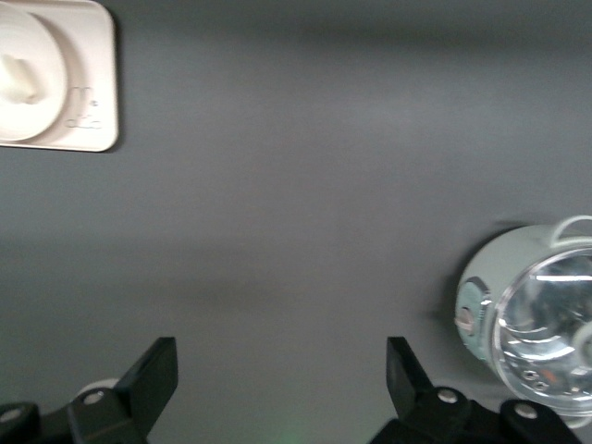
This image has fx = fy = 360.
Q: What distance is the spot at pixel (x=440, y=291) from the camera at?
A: Maybe 600 mm.
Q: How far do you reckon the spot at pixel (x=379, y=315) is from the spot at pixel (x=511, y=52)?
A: It comes to 456 mm.
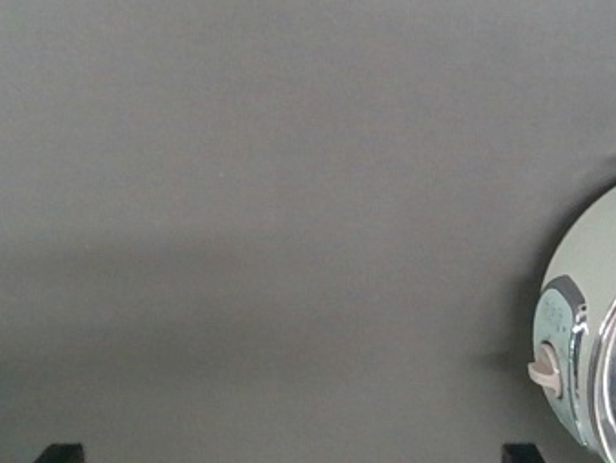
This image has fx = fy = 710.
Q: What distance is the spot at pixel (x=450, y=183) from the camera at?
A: Maybe 548 mm.
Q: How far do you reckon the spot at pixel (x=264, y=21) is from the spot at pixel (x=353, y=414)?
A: It comes to 328 mm.
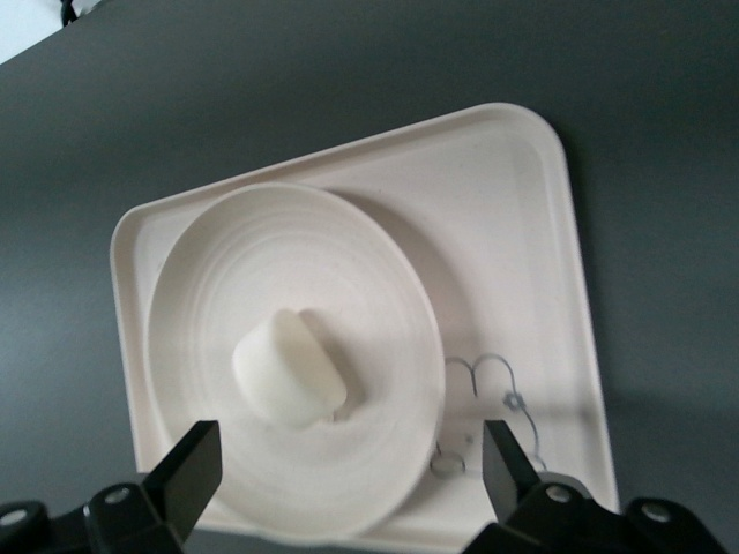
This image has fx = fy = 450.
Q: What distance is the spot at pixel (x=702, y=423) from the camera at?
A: Maybe 192 mm.
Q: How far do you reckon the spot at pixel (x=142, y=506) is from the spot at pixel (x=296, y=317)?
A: It comes to 166 mm.
